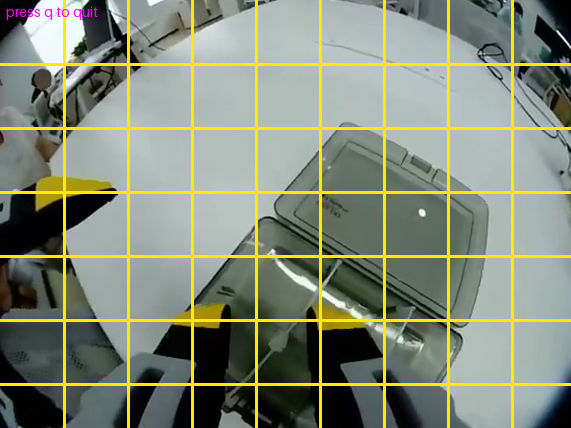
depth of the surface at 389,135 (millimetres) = 217
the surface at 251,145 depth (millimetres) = 227
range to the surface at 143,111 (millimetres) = 301
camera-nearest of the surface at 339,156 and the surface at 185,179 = surface at 339,156
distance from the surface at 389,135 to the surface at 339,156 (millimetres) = 90
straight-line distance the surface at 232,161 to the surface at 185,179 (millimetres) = 55
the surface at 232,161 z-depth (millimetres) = 220
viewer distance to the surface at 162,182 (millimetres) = 220
